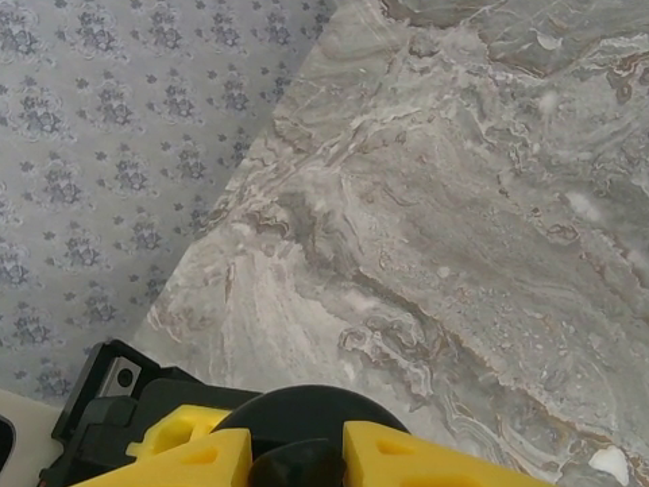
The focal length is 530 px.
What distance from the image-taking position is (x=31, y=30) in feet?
1.815

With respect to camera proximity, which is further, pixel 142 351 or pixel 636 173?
pixel 142 351

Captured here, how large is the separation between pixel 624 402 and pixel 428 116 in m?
0.317

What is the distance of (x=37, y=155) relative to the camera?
58.9cm

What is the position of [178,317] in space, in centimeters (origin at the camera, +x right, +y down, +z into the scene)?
(-17.7, 9.0, 63.0)

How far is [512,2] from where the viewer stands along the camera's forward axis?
0.544 meters

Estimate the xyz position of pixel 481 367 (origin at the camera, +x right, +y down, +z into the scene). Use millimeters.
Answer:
(113, 91, 389)

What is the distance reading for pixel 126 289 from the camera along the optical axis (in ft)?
2.318

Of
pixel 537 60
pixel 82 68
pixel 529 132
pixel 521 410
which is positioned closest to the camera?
pixel 521 410

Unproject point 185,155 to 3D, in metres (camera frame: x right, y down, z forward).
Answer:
(-0.190, -0.120, 0.712)

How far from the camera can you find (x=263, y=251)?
59.5 cm

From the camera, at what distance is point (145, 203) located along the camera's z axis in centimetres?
69.1

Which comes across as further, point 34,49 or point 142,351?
point 142,351

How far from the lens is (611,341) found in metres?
0.348

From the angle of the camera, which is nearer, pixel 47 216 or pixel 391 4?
pixel 47 216

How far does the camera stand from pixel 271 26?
747mm

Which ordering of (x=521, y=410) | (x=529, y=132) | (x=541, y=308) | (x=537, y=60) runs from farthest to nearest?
(x=537, y=60) > (x=529, y=132) > (x=541, y=308) > (x=521, y=410)

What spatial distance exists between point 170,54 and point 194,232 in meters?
0.243

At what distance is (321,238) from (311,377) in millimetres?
147

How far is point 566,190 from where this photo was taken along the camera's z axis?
0.415m

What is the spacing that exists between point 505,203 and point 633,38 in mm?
168

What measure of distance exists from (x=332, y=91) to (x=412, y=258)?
28.3 centimetres

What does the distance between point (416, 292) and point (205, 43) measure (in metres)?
0.453
